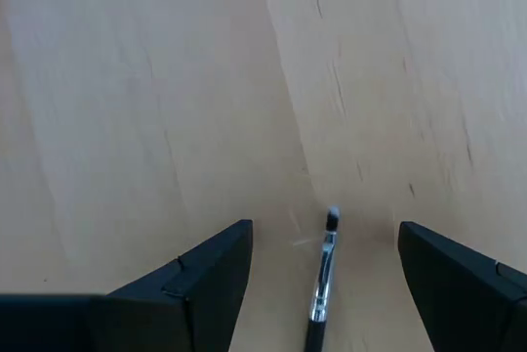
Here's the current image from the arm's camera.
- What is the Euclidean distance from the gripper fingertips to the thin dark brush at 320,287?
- 20 mm.
